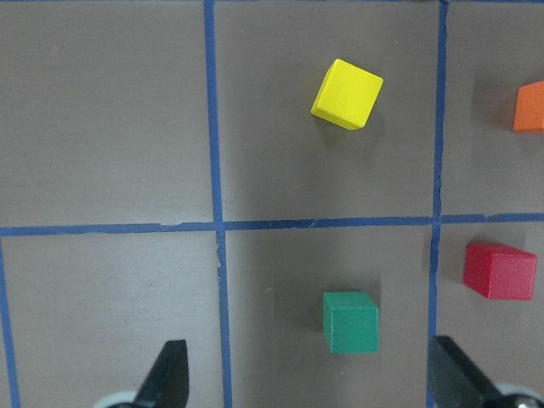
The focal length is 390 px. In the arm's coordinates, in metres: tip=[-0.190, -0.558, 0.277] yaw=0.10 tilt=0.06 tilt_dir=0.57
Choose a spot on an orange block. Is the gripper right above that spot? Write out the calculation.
Orange block: pixel (529, 106)
Spot straight below the gripper: (273, 236)
Gap right in the picture ≈ 0.268 m
Gap up in the picture ≈ 0.134 m
Picture right, in the arm's axes = (cos(yaw), sin(yaw)) = (cos(0.10), sin(0.10)) = (0.995, 0.100)
Picture up, in the arm's axes = (-sin(yaw), cos(yaw)) = (-0.100, 0.995)
Move = gap right * picture right + gap up * picture up = 0.268 * (0.995, 0.100) + 0.134 * (-0.100, 0.995) = (0.253, 0.160) m
New position = tip + move = (-0.190, -0.558) + (0.253, 0.160) = (0.063, -0.398) m
Length of the move = sqrt(0.253^2 + 0.160^2) = 0.299 m
Lined up (within 0.02 m)? 0.299 >= 0.02, so no
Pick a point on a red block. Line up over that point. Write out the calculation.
Red block: pixel (499, 271)
Spot straight below the gripper: (273, 236)
Gap right in the picture ≈ 0.228 m
Gap up in the picture ≈ -0.034 m
Picture right, in the arm's axes = (cos(yaw), sin(yaw)) = (cos(0.10), sin(0.10)) = (0.995, 0.100)
Picture up, in the arm's axes = (-sin(yaw), cos(yaw)) = (-0.100, 0.995)
Move = gap right * picture right + gap up * picture up = 0.228 * (0.995, 0.100) + (-0.034) * (-0.100, 0.995) = (0.230, -0.011) m
New position = tip + move = (-0.190, -0.558) + (0.230, -0.011) = (0.040, -0.569) m
Length of the move = sqrt(0.230^2 + (-0.011)^2) = 0.230 m
Lined up before moving (within 0.02 m)? 0.230 >= 0.02, so no
